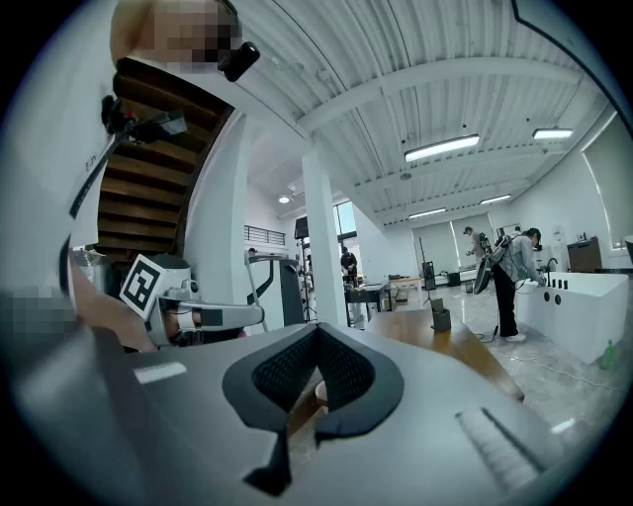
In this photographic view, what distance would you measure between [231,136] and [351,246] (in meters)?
5.758

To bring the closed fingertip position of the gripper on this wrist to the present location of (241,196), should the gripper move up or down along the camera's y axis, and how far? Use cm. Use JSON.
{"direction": "up", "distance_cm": 44.7}

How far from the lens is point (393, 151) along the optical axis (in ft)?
6.788

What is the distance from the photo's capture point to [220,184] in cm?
112.4

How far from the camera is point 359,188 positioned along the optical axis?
3.046 m

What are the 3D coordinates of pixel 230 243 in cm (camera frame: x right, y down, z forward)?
(-55.4, -4.4, 86.5)

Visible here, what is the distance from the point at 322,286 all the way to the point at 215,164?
1.806 meters

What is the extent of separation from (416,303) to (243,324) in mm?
4433

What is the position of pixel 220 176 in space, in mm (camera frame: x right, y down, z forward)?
(-921, -695, 1163)

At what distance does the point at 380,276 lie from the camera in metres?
5.663

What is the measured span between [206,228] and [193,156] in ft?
3.037

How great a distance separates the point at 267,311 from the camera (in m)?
1.260

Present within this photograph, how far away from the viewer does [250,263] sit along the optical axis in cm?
129.1

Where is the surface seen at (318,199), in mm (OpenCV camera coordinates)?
(5, -564, 1580)

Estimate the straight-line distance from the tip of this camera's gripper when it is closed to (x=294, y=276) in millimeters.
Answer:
1541

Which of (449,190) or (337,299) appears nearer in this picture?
(337,299)

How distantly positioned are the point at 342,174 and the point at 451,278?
5.308m

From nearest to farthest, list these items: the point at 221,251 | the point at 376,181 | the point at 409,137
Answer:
the point at 221,251 < the point at 409,137 < the point at 376,181

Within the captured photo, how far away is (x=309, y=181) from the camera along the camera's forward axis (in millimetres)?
1679

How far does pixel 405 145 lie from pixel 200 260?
3142 millimetres

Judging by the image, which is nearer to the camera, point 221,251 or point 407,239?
point 221,251

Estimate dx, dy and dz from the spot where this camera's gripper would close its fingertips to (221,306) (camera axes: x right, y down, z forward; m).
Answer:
(-0.110, 0.015, 0.048)

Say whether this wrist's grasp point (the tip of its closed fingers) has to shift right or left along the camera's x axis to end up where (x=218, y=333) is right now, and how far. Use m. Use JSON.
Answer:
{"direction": "left", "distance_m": 0.131}

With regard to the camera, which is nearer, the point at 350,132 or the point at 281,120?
the point at 281,120

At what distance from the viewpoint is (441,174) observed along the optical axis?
2.552m

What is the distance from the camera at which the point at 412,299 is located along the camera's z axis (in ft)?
12.643

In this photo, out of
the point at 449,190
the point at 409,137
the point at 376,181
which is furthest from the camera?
the point at 449,190
